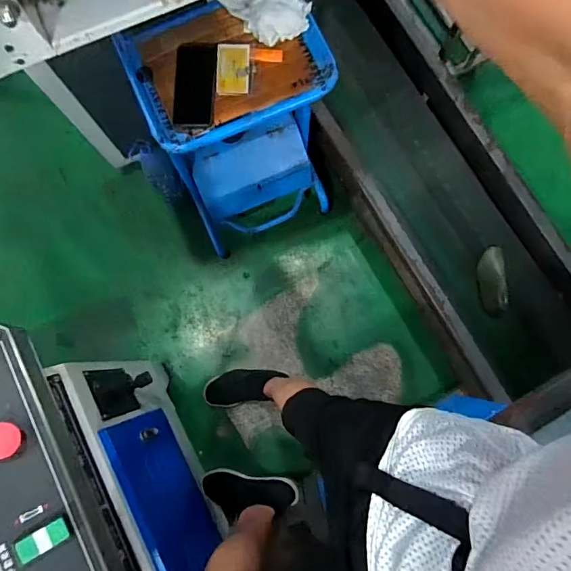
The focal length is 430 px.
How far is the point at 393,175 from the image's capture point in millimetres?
1349

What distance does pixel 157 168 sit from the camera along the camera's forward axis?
129.0 cm

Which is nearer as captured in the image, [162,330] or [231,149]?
[231,149]

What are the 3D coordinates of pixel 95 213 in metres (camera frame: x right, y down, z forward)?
(-0.623, -0.237, 1.420)

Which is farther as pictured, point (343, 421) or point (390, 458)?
point (343, 421)

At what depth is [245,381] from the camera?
1.302 m

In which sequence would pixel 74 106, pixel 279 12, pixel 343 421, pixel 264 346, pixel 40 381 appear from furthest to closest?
pixel 264 346 → pixel 74 106 → pixel 279 12 → pixel 343 421 → pixel 40 381

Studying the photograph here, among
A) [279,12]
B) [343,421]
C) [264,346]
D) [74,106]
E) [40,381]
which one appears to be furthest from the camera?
[264,346]

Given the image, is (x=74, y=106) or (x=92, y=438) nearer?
(x=92, y=438)

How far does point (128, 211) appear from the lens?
56.02 inches

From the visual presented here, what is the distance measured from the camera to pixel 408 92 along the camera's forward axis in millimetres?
1286

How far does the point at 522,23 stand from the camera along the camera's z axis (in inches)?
12.05

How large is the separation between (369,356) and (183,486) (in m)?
0.651

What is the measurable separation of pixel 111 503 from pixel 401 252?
877mm

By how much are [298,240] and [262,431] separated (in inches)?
23.51

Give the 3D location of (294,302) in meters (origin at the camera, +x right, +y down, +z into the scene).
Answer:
(0.029, 0.052, 1.364)

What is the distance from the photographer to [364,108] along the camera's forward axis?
1.336 metres

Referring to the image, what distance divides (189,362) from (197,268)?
296 millimetres

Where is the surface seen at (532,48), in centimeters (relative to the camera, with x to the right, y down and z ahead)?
(17.5, -16.8, 30.6)

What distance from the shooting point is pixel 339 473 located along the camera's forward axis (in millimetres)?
651

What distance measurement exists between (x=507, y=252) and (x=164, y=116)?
0.950m

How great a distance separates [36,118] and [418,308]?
1.362 metres

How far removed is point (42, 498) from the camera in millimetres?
501
